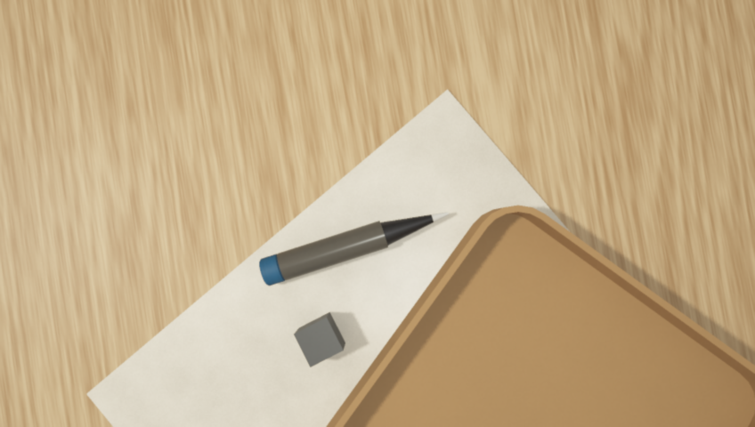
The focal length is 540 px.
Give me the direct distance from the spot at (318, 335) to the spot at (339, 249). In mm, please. 48 millimetres
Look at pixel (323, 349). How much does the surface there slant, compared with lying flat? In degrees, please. 0°
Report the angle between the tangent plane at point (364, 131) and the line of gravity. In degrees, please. 90°
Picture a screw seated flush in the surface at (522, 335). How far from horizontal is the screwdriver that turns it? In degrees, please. 90°
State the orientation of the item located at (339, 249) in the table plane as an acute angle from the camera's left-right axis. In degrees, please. 18°
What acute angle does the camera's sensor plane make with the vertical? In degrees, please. 88°
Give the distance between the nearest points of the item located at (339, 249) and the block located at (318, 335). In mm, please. 25 millimetres
